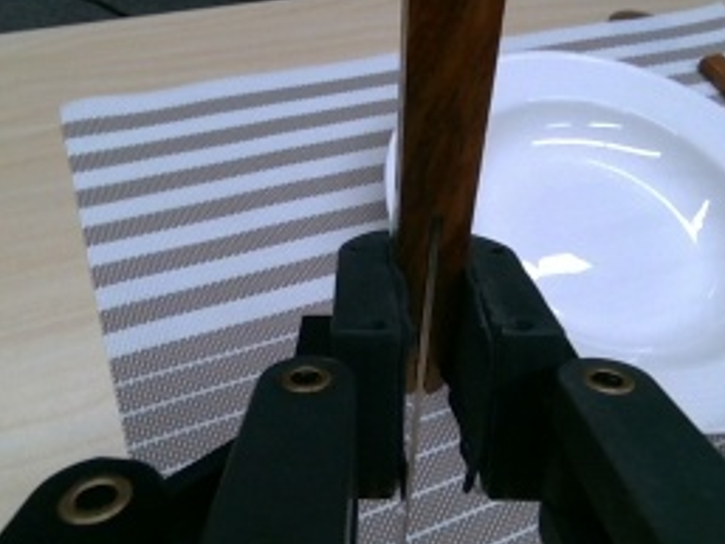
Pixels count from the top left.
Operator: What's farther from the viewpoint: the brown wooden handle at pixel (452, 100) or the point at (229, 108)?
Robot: point at (229, 108)
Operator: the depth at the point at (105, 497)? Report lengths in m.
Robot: 0.062
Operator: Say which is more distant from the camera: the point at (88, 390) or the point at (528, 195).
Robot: point at (528, 195)
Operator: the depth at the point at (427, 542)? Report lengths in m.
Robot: 0.218
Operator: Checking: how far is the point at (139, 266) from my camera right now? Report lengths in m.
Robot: 0.268
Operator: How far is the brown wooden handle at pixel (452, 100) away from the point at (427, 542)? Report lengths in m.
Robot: 0.186
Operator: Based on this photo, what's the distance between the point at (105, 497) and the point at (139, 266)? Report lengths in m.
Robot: 0.220
